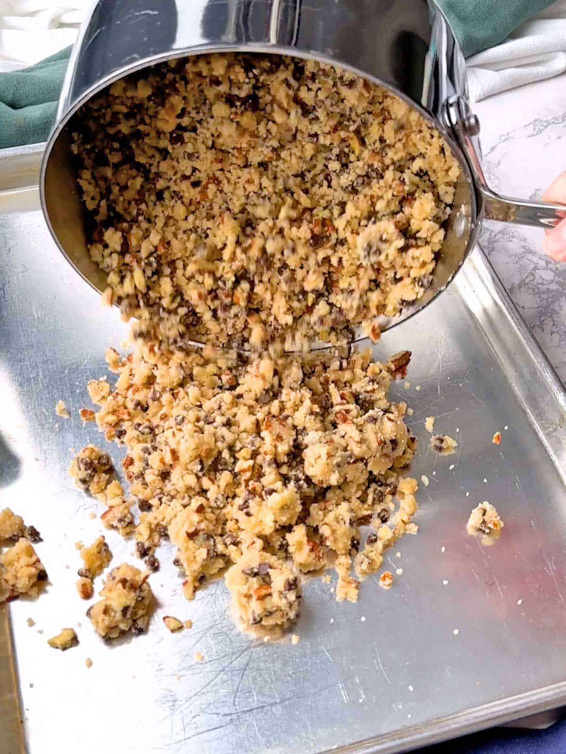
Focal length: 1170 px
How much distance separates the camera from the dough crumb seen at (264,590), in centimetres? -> 49.4 centimetres
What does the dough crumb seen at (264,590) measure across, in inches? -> 1.3 inches
